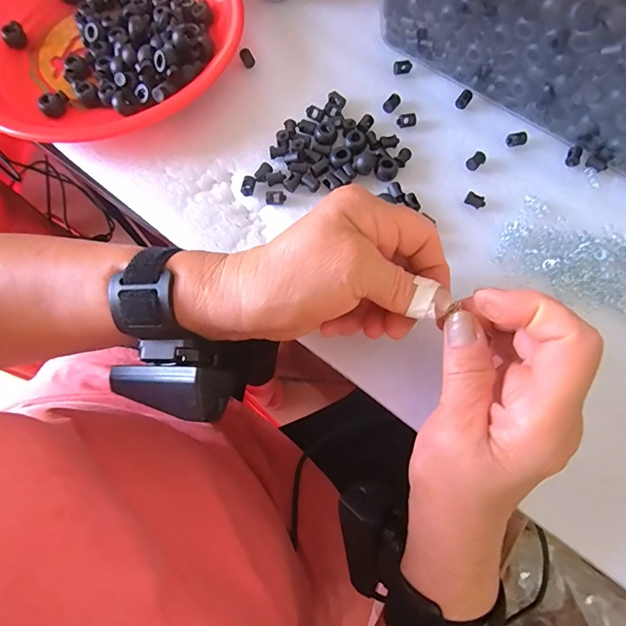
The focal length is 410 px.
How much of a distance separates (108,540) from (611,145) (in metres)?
0.41

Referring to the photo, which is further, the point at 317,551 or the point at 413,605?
the point at 317,551

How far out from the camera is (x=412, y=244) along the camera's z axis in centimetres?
21.9

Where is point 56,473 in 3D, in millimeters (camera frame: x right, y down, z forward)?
(-133, 83, 212)

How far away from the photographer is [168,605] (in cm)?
19.8

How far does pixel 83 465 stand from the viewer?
233mm

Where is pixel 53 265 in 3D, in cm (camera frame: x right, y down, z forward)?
(-14.2, -2.6, 22.4)

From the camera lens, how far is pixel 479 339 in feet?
0.68

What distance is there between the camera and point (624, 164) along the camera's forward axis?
0.31 m

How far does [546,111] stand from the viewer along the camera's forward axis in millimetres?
313

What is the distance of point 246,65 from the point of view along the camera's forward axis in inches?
13.55

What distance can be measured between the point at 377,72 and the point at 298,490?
0.39 meters

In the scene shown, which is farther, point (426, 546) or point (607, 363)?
point (607, 363)

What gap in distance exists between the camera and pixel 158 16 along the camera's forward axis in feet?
1.13

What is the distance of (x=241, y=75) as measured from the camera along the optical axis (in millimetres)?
345

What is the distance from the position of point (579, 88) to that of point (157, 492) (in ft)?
1.27

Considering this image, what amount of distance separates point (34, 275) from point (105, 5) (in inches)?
11.33

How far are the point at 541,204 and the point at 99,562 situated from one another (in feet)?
1.16

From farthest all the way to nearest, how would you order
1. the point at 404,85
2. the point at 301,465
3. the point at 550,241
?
1. the point at 301,465
2. the point at 404,85
3. the point at 550,241

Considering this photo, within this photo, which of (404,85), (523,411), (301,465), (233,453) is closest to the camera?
(523,411)

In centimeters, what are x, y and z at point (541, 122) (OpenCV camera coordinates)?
(18.3, -15.2, 32.6)

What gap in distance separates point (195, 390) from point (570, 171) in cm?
31.8

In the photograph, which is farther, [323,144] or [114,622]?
[323,144]
